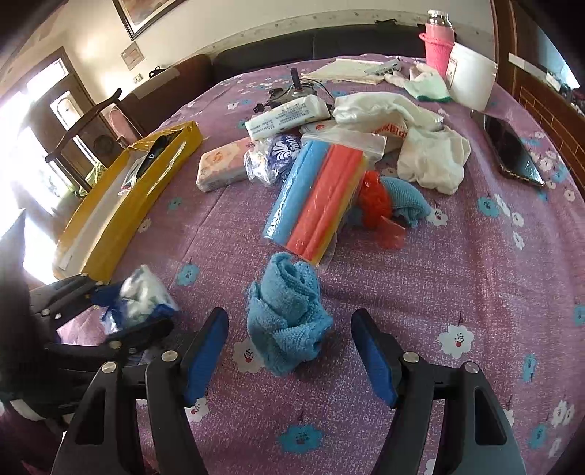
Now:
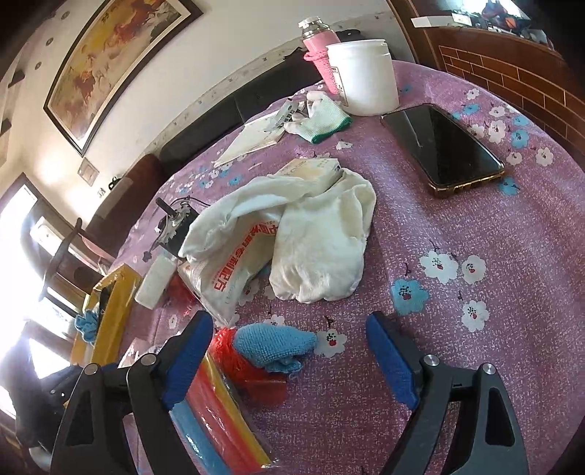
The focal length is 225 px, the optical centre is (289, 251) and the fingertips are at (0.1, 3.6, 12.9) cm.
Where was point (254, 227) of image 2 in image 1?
[387, 125]
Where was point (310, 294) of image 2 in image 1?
[431, 180]
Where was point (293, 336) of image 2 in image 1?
[422, 198]
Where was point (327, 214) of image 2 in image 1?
[444, 142]
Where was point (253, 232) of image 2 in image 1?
[383, 128]
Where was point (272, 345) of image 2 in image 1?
[412, 194]
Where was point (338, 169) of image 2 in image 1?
[441, 124]
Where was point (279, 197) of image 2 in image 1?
[411, 116]
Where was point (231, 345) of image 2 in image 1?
[380, 182]
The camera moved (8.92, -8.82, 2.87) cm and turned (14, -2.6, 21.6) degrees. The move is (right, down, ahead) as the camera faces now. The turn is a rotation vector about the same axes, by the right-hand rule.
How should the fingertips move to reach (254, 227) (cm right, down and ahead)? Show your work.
Match in image 1: (387, 125)
Lens distortion: too large to triangulate
Depth ≈ 17.7 cm
Right of the camera = (x - centre x) * depth / focal length = (254 - 289) * 17.7 / 225 = -2.8 cm
Down from the camera = (y - centre y) * depth / focal length = (227 - 251) * 17.7 / 225 = -1.9 cm
Offset = (right, down, depth) - fingertips = (-2.8, -1.9, 17.7) - (0.1, 3.6, 12.9) = (-2.9, -5.5, 4.8) cm
Would closing now pinch that exact spot? no
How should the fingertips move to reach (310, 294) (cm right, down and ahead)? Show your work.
Match in image 1: (431, 180)
Lens distortion: too large to triangulate
Depth ≈ 13.4 cm
Right of the camera = (x - centre x) * depth / focal length = (310 - 289) * 13.4 / 225 = 1.3 cm
Down from the camera = (y - centre y) * depth / focal length = (294 - 251) * 13.4 / 225 = 2.6 cm
Offset = (right, down, depth) - fingertips = (1.3, 2.6, 13.4) - (0.1, 3.6, 12.9) = (1.2, -1.0, 0.5) cm
Would closing now pinch that exact spot? maybe
